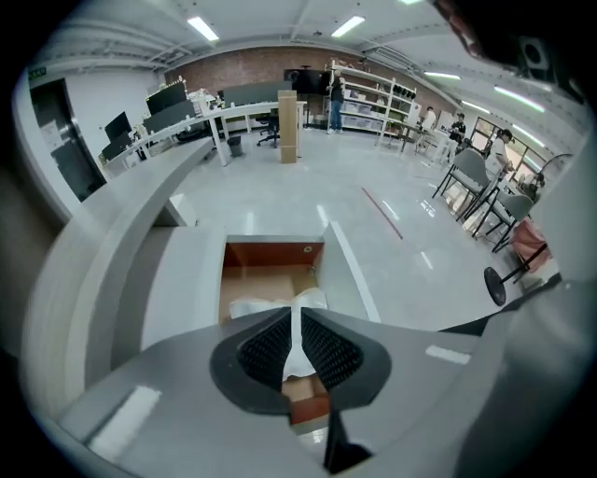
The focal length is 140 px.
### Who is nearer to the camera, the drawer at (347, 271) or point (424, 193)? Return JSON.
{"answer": "drawer at (347, 271)"}

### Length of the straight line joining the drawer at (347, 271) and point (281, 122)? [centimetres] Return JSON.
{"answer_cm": 184.9}

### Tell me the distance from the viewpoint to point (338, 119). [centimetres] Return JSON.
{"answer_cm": 288.8}

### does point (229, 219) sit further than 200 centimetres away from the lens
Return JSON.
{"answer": false}

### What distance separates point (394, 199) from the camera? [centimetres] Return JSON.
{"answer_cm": 129.5}

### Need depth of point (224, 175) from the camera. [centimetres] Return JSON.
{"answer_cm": 159.6}

